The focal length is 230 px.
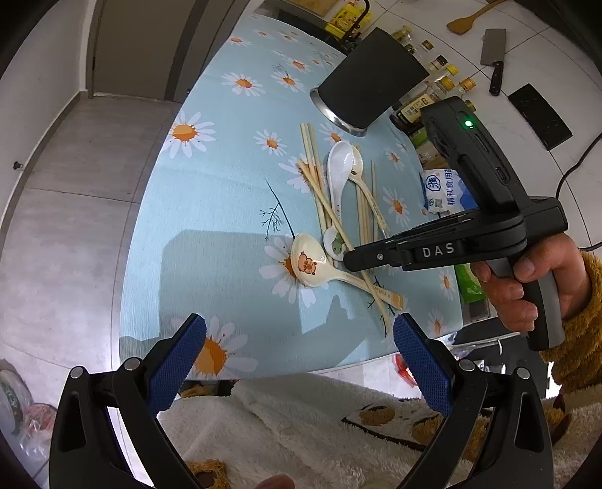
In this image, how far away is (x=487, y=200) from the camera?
10.3cm

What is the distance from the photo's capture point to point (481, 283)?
13.6 cm

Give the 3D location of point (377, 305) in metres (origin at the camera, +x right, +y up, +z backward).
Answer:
(0.076, -0.054, -0.221)

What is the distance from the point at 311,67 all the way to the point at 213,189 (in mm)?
407

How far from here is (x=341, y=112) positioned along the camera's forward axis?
0.303 meters

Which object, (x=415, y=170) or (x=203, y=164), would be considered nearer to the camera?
(x=203, y=164)

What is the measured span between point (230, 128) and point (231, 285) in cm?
15.5

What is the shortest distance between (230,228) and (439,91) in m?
0.569

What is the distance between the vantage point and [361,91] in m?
0.266

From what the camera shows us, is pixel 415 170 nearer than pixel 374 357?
No

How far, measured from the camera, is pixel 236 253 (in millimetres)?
163

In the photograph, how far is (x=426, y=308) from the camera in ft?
0.902

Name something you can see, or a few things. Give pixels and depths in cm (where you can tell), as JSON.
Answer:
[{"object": "cleaver", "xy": [493, 56]}, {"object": "black holder", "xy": [373, 94], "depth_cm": 26.6}, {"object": "white salt bag", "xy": [444, 192], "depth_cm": 39.5}]

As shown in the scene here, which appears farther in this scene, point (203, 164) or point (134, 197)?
point (134, 197)

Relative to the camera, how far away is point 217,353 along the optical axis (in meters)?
0.131

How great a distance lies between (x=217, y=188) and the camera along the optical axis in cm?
17.2

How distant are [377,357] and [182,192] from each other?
0.226 m

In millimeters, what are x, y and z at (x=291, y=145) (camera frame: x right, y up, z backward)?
(-13, 118, -239)
